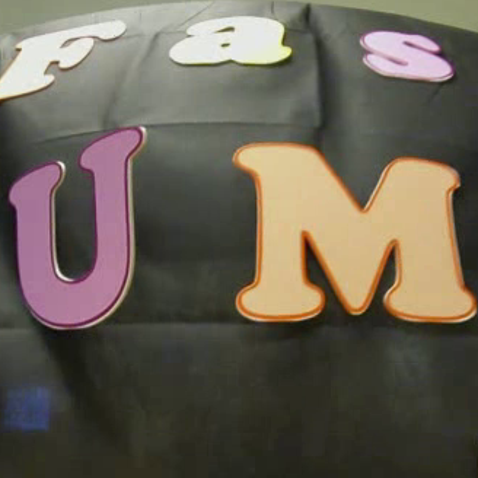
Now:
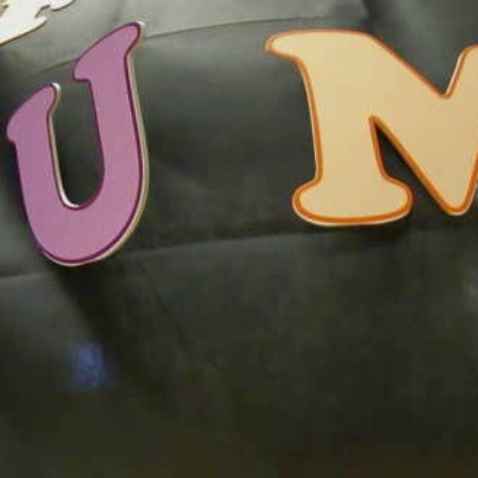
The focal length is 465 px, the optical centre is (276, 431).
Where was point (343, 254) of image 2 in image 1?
[269, 341]
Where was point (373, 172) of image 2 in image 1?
[297, 278]
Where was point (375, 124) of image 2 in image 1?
[304, 237]
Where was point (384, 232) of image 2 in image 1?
[301, 326]
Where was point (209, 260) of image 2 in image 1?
[168, 337]
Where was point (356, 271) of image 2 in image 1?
[278, 355]
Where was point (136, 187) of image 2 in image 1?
[122, 276]
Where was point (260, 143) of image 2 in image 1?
[217, 242]
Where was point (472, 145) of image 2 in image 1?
[377, 254]
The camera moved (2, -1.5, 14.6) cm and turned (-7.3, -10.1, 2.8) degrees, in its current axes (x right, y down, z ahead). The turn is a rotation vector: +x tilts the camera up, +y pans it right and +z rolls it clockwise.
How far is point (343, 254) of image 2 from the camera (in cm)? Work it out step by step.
Same point in image 1: (269, 341)
Lens distortion: too large to triangulate
Estimated depth ≈ 40.9 cm
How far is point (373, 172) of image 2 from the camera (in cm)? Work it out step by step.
Same point in image 1: (297, 278)
Lens distortion: too large to triangulate
Estimated depth ≈ 37.0 cm
